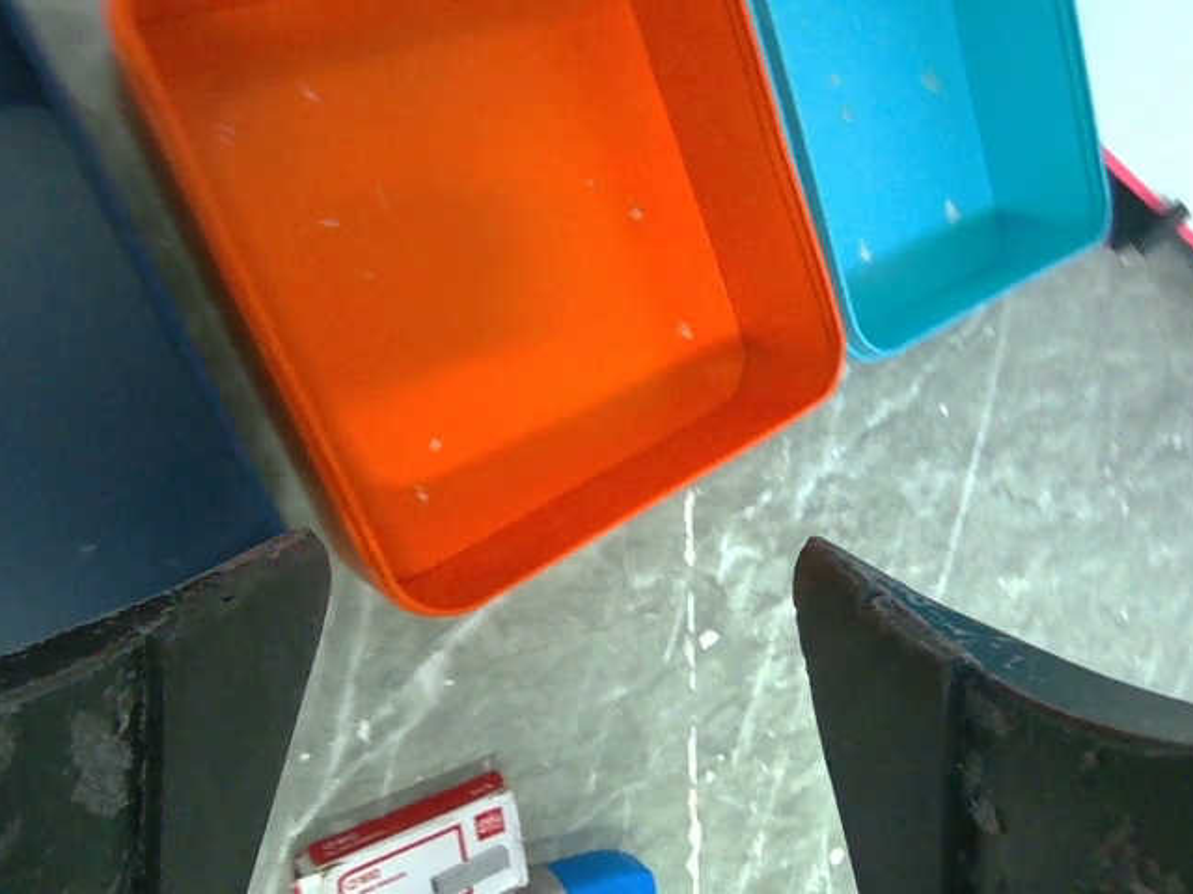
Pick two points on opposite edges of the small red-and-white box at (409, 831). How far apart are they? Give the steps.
Physical size ≈ 6.2 cm
Edge pixels: (338, 831), (521, 831)
Size in the image = 521 - 338 = 183 px
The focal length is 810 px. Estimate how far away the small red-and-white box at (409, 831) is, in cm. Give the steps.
Depth = focal length · physical size / size in the image = 810 · 6.2 / 183 = 27.4 cm
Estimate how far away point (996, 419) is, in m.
0.430
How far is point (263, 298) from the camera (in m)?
0.246
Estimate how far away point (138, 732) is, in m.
0.087
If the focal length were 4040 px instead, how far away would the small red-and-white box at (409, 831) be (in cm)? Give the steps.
Depth = focal length · physical size / size in the image = 4040 · 6.2 / 183 = 136.9 cm
